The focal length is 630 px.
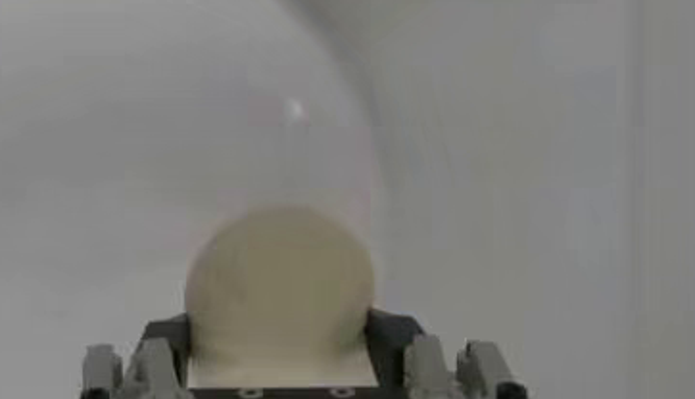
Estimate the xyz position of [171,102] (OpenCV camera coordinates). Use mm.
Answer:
(-93, -51, 326)

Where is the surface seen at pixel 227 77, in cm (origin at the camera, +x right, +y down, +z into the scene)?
(-6.5, -6.6, 33.5)

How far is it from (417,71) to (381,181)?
3.02 inches

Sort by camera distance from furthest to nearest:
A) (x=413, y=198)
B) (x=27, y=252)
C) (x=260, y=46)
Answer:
(x=413, y=198) > (x=260, y=46) > (x=27, y=252)

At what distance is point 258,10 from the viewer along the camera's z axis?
0.332m

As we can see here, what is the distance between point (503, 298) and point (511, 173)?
0.082 m

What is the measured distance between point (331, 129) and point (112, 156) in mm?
121

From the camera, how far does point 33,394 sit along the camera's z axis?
11.75 inches

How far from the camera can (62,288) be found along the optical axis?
1.011 feet

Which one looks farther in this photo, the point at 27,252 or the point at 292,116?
the point at 292,116

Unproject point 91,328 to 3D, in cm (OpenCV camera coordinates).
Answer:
(-13.3, 6.8, 31.5)

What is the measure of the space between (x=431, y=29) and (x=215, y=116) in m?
0.149

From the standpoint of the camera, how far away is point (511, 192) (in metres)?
0.434

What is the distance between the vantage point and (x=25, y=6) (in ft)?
0.935

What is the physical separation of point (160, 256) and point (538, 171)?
0.256 metres

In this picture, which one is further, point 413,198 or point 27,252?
point 413,198

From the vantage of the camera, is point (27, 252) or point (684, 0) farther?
point (684, 0)

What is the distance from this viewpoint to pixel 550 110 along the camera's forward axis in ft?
1.456

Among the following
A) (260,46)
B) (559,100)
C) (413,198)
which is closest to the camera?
(260,46)

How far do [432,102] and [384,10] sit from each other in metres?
0.064

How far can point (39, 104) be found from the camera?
0.296 meters

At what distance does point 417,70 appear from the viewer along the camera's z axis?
0.397 meters

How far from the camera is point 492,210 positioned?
0.428 meters
